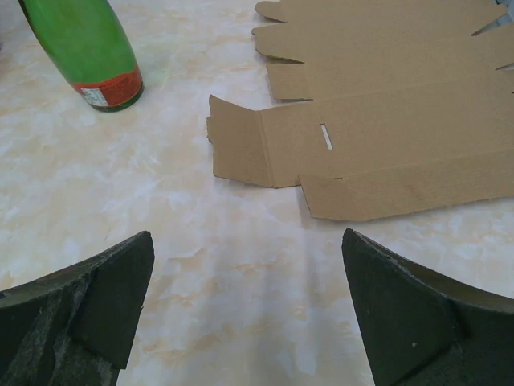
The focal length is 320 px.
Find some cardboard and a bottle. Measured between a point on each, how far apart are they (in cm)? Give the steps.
Cardboard: pixel (402, 129), depth ≈ 27.3 cm
Bottle: pixel (81, 34), depth ≈ 24.7 cm
Gap across the image ≈ 27.6 cm
Depth gap = 27.3 - 24.7 = 2.6 cm
Total distance = sqrt(gap across the image^2 + depth gap^2) = sqrt(27.6^2 + 2.6^2) = 27.7 cm
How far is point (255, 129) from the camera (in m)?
0.28
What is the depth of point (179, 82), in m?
0.33
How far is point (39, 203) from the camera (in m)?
0.26
